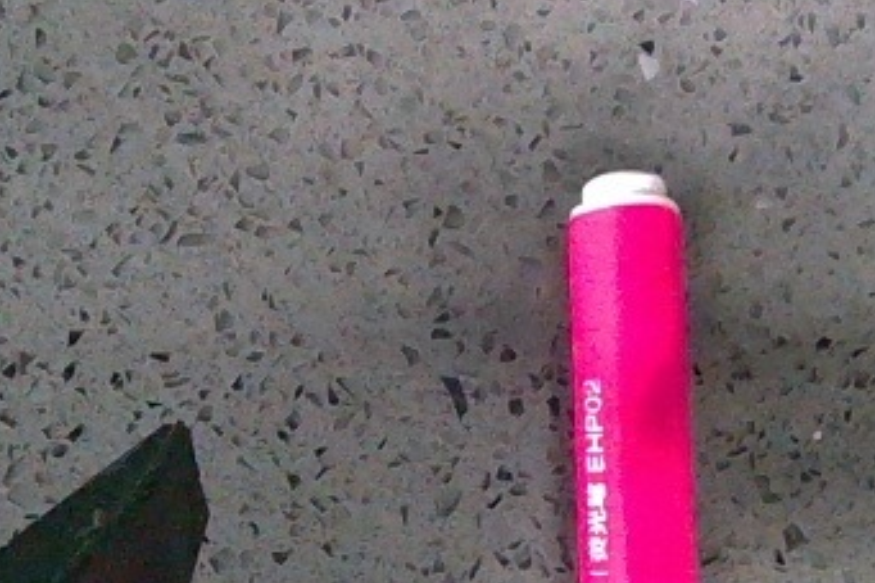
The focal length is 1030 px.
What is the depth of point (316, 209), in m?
0.14
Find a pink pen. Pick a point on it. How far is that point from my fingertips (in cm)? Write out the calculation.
Where the fingertips would meet: at (597, 457), depth: about 10.0 cm
Pink pen: at (632, 394), depth: about 12.7 cm
Ahead = object depth - fingertip depth = 12.7 - 10.0 = 2.7 cm
Right of the fingertips: about 0.7 cm
Down from the fingertips: about -0.2 cm
Distance = sqrt(ahead^2 + right^2 + down^2) = sqrt(2.7^2 + 0.7^2 + (-0.2)^2) = 2.8 cm
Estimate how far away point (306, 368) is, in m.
0.14
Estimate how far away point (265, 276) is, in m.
0.14
